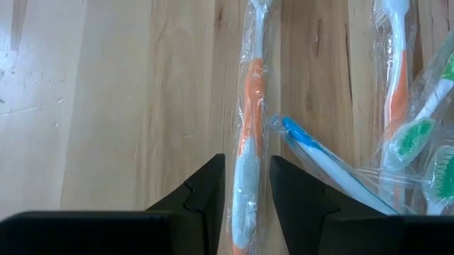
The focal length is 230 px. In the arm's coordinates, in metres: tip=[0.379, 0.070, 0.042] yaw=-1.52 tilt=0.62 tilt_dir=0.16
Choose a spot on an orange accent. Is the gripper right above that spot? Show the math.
Orange accent: pixel (254, 85)
Where the gripper would land: (249, 172)
Gap right in the image ≈ 0.004 m
Gap up in the image ≈ 0.053 m
Image right, in the arm's axes = (cos(yaw), sin(yaw)) = (cos(-1.52), sin(-1.52)) = (0.051, -0.999)
Image up, in the arm's axes = (-sin(yaw), cos(yaw)) = (0.999, 0.051)
Move = gap right · image right + gap up · image up = 0.004 · (0.051, -0.999) + 0.053 · (0.999, 0.051) = (0.053, -0.001) m
Goal = tip + move = (0.379, 0.070) + (0.053, -0.001) = (0.432, 0.069) m
Distance to move = √(0.053² + (-0.001)²) = 0.053 m
Lined up (within 0.02 m)? 0.053 ≥ 0.02, so no
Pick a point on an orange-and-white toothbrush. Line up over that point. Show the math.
Orange-and-white toothbrush: pixel (246, 177)
Where the gripper would land: (249, 172)
Gap right in the image ≈ -0.002 m
Gap up in the image ≈ -0.003 m
Image right, in the arm's axes = (cos(yaw), sin(yaw)) = (cos(-1.52), sin(-1.52)) = (0.051, -0.999)
Image up, in the arm's axes = (-sin(yaw), cos(yaw)) = (0.999, 0.051)
Move = gap right · image right + gap up · image up = -0.002 · (0.051, -0.999) + (-0.003) · (0.999, 0.051) = (-0.003, 0.002) m
Goal = tip + move = (0.379, 0.070) + (-0.003, 0.002) = (0.376, 0.072) m
Distance to move = √((-0.003)² + 0.002²) = 0.004 m
Lined up before the move (within 0.02 m)? 0.004 < 0.02, so yes
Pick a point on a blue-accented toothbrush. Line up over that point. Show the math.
Blue-accented toothbrush: pixel (309, 145)
Where the gripper would land: (249, 172)
Gap right in the image ≈ 0.034 m
Gap up in the image ≈ 0.014 m
Image right, in the arm's axes = (cos(yaw), sin(yaw)) = (cos(-1.52), sin(-1.52)) = (0.051, -0.999)
Image up, in the arm's axes = (-sin(yaw), cos(yaw)) = (0.999, 0.051)
Move = gap right · image right + gap up · image up = 0.034 · (0.051, -0.999) + 0.014 · (0.999, 0.051) = (0.016, -0.033) m
Goal = tip + move = (0.379, 0.070) + (0.016, -0.033) = (0.395, 0.037) m
Distance to move = √(0.016² + (-0.033)²) = 0.037 m
Lined up before the move (within 0.02 m)? 0.037 ≥ 0.02, so no
